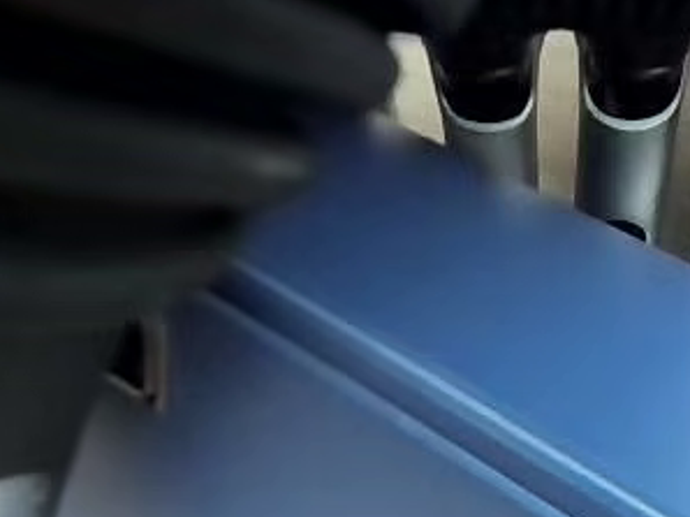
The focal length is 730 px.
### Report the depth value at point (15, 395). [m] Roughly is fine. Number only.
0.07

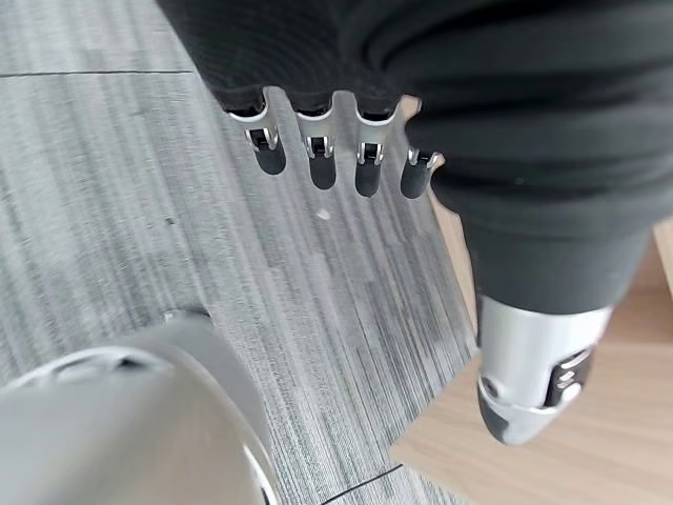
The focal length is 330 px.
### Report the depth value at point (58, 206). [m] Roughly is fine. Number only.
0.50

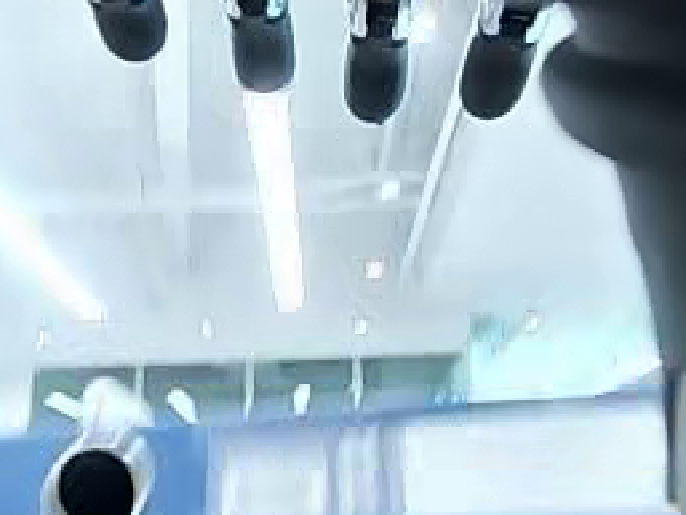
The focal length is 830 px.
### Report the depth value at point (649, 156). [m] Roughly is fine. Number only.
0.06

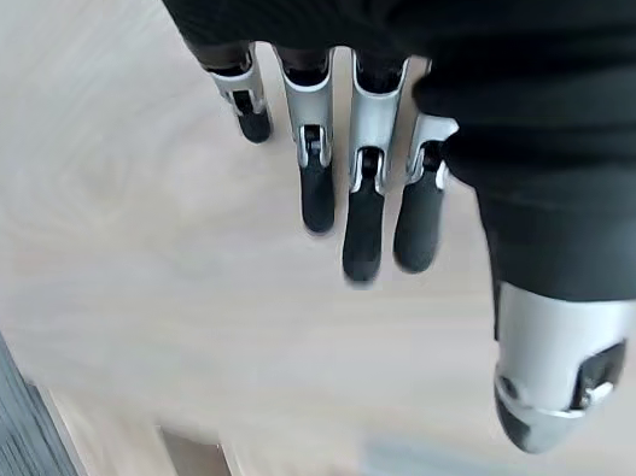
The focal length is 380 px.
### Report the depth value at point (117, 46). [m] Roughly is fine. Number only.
0.24

